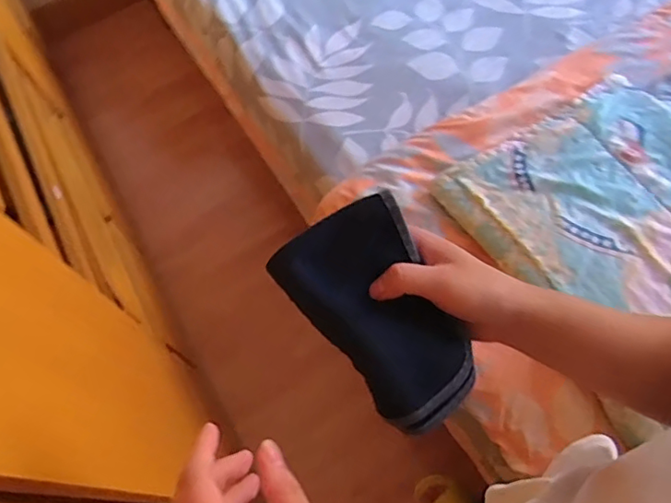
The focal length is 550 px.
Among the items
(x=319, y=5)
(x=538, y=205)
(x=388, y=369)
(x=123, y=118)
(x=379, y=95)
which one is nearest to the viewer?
(x=388, y=369)

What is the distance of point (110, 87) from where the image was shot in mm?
2201

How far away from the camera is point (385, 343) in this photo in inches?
14.20

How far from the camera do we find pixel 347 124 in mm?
1244

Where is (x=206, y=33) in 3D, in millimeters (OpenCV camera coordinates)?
(-348, -590, 1501)

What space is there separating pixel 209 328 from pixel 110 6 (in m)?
1.24

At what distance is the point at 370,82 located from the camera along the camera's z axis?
1.28m

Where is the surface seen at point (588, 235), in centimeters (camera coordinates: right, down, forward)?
(42.8, -2.7, 93.8)

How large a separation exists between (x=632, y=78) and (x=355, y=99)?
0.58 m

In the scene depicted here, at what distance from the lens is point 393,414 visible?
0.35m

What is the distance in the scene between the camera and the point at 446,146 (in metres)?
1.10

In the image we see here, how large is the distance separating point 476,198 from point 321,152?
0.38 m

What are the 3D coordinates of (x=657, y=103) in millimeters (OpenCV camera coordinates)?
(625, -287, 1076)

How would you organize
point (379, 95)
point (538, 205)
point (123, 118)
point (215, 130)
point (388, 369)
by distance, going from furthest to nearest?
point (123, 118) > point (215, 130) > point (379, 95) > point (538, 205) > point (388, 369)

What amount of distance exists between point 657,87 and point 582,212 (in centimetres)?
38.5

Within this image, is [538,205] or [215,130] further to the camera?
[215,130]

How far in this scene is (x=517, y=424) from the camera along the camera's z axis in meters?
0.91

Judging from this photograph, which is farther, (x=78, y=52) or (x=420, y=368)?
(x=78, y=52)

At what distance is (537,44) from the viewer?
131.1 cm

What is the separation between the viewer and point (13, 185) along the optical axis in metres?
0.89

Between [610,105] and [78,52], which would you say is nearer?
[610,105]

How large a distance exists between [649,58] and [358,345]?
113.1cm

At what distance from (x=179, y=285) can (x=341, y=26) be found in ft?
2.73
